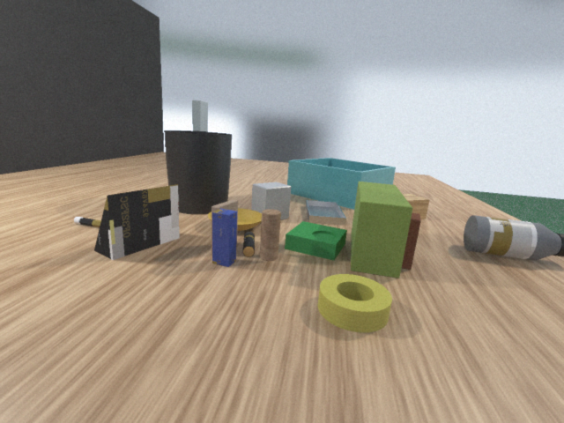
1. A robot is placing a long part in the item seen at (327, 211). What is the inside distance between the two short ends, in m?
Approx. 0.103 metres.
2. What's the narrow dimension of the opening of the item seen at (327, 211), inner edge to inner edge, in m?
Approx. 0.057 metres.
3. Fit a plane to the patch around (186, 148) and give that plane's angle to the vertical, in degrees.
Approx. 2 degrees.
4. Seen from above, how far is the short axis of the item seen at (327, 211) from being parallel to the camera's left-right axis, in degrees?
Approx. 0 degrees.
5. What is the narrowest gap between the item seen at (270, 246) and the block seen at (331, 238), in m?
Approx. 0.022 metres.
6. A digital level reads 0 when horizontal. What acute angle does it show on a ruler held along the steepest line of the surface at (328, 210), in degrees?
Approx. 2 degrees.
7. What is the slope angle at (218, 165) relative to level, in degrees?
Approx. 88 degrees.
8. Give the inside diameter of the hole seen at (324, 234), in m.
Approx. 0.032 metres.
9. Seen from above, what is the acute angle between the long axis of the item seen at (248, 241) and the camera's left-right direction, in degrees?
Approx. 85 degrees.
